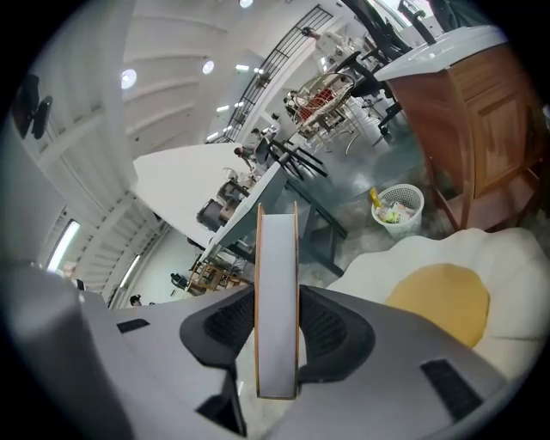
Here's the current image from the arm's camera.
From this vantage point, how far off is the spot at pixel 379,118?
Somewhere near 1108 mm.
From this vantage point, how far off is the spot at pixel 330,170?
Somewhere near 1344 mm.
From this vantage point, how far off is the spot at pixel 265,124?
Somewhere near 5760 mm.
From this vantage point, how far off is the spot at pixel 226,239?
Somewhere near 925 mm.
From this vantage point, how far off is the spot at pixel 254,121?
Somewhere near 5728 mm.
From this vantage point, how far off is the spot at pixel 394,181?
Somewhere near 602 mm.
